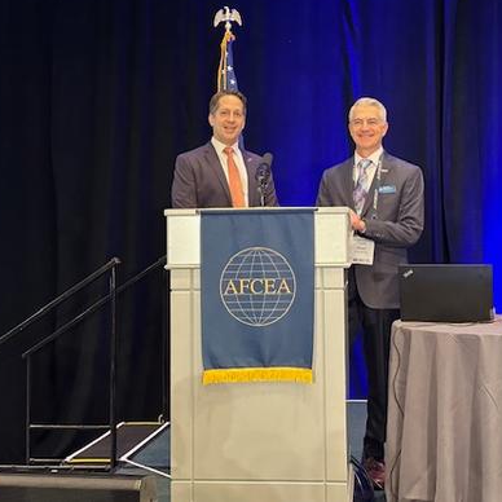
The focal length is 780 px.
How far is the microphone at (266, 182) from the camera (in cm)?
268.8
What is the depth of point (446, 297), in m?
2.961
